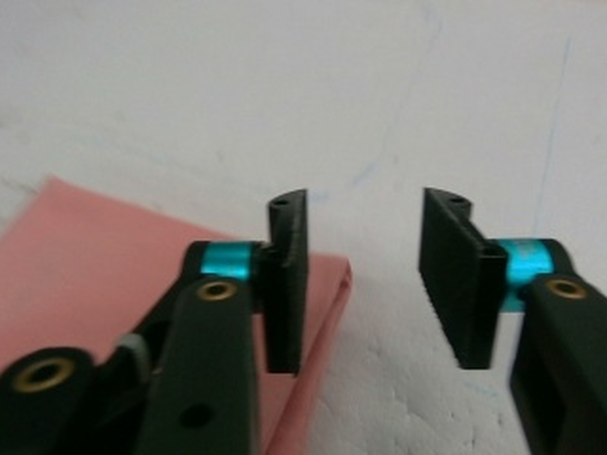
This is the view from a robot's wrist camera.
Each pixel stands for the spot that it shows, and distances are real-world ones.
distance between point [266, 234] and point [395, 167] ... 2.6 inches
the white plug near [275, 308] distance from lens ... no white plug in view
distance camera to the cloth near [82, 285] ... 7.0 inches
